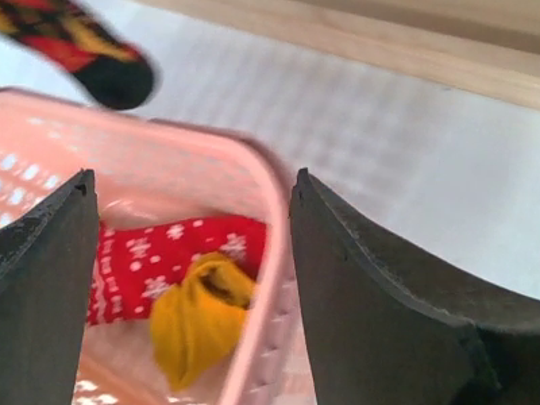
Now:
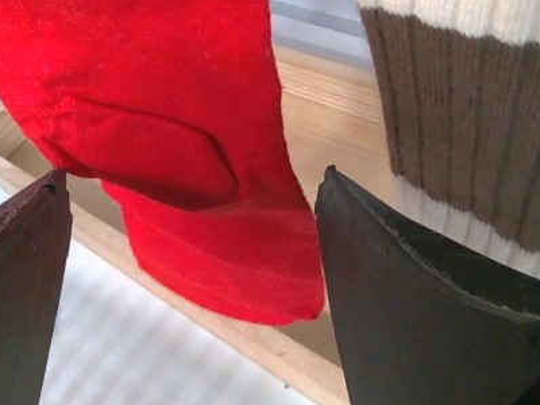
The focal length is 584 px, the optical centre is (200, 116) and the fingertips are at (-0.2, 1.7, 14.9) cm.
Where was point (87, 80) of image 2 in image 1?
out of view
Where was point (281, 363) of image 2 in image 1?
[448, 60]
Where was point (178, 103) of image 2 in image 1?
out of view
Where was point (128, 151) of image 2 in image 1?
out of view
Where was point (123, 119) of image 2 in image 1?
out of view
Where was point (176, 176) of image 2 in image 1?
out of view
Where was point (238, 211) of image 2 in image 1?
out of view
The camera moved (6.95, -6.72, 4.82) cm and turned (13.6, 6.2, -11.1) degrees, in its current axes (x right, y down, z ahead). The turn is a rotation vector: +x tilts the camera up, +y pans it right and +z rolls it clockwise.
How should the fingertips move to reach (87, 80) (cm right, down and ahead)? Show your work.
Match in image 1: out of view, so can't triangulate
Estimated depth ≈ 13.2 cm
Right of the camera = (x - centre x) · depth / focal length = (87 - 200) · 13.2 / 584 = -2.6 cm
Down from the camera = (y - centre y) · depth / focal length = (80 - 116) · 13.2 / 584 = -0.8 cm
From the fingertips = (right, down, depth) - fingertips = (-2.6, -0.8, 13.2) - (-0.2, 1.7, 14.9) = (-2.4, -2.5, -1.7) cm
Between the fingers? no
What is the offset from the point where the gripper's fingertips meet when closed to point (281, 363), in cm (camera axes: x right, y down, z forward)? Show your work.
Match in image 1: (448, 60)
Lens distortion: small
Corrected for the turn = (448, 60) rotated by (-13.6, -6.2, 11.1) degrees = (372, 240)
Disparity in y = 240 - 363 = -123 px
Pixels from centre = 240 - 116 = 124 px
Depth = (focal length · move down - pixels from centre · move ahead) / disparity = (584 · (-6.72) - 124 · 4.82) / (-123) = (-3924.48 - 597.68) / (-123) = -4522.16 / (-123) = 36.8 cm
Right of the camera ≈ 5.1 cm
Down from the camera ≈ 15.7 cm
From the fingertips = (right, down, depth) - fingertips = (5.1, 15.7, 36.8) - (-0.2, 1.7, 14.9) = (5.3, 14.0, 21.9) cm
Between the fingers? no
